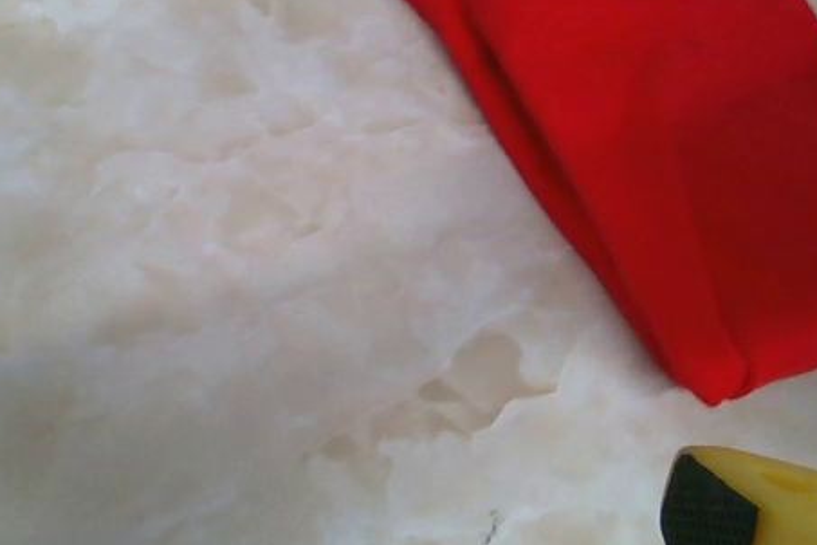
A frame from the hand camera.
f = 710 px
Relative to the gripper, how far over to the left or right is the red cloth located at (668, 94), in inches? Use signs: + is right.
5.4
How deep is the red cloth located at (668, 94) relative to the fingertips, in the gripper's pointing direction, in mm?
196
